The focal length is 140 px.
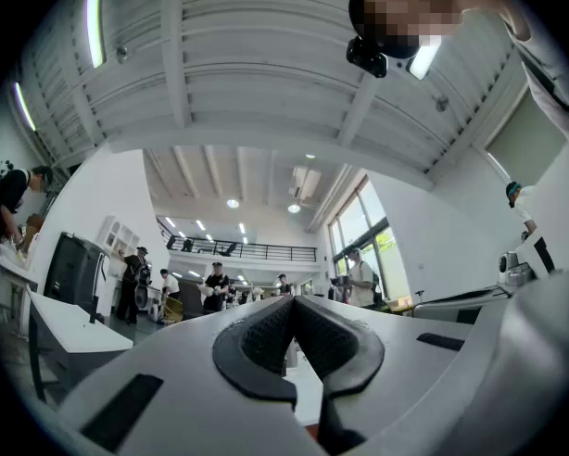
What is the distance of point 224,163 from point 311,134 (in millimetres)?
4858

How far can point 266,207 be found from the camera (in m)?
7.023

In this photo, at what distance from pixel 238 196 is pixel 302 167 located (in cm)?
353.6

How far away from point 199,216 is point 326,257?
611.8cm

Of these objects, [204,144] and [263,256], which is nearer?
[204,144]

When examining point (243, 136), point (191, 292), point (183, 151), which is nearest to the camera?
point (243, 136)

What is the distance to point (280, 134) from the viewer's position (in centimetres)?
126.0

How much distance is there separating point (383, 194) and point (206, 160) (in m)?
6.152

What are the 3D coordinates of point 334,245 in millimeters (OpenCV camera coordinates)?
(2091, 728, 5673)

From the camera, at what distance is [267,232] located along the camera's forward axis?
21.506 ft

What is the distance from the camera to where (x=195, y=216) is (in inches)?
240.93

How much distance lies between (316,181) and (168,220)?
7336mm

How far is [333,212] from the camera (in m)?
5.487

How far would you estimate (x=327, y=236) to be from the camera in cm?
593.7

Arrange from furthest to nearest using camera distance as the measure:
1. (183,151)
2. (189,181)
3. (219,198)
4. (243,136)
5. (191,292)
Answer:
(219,198), (189,181), (183,151), (191,292), (243,136)

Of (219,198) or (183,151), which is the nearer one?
(183,151)

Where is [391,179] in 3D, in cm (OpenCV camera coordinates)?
(239.6, -110.1, 257.3)

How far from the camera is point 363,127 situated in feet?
4.251

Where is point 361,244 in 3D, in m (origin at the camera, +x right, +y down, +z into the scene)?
(2.367, 0.500, 3.928)

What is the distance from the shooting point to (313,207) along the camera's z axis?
608.3 cm

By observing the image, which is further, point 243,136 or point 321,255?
point 321,255

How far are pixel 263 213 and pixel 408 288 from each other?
245.27 inches

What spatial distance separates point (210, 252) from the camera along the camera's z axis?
20.496 ft
